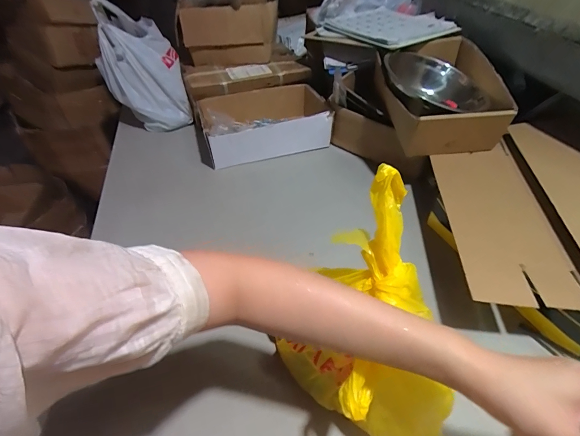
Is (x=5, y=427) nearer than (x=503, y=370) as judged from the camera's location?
Yes

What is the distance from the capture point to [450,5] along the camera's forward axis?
88.1cm

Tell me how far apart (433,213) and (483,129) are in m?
0.20

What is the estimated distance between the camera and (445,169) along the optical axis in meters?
0.71

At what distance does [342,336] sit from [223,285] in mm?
123

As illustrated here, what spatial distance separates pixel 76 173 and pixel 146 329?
5.265ft

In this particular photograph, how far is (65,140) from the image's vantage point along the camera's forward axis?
132.6 centimetres

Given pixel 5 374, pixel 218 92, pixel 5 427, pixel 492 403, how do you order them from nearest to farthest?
pixel 5 374 < pixel 5 427 < pixel 492 403 < pixel 218 92

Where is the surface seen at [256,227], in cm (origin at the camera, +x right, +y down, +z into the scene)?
(-9.7, 2.7, 95.8)

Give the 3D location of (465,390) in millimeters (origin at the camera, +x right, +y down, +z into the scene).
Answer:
(147, 145, 274)

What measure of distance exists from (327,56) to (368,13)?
212mm

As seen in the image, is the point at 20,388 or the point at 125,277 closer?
the point at 20,388

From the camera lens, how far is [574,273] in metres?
0.52

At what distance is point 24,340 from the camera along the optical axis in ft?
0.59

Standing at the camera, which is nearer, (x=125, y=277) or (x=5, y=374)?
(x=5, y=374)

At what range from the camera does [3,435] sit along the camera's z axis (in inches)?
7.48

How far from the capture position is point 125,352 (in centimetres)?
22.4

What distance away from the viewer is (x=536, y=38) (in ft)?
2.17

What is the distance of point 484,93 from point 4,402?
875 millimetres

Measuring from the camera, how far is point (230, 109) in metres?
1.02

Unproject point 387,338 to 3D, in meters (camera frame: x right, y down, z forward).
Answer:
(0.089, 0.109, 0.297)

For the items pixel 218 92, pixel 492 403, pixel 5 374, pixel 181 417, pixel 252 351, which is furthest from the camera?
pixel 218 92

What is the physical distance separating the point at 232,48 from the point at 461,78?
2.076 feet
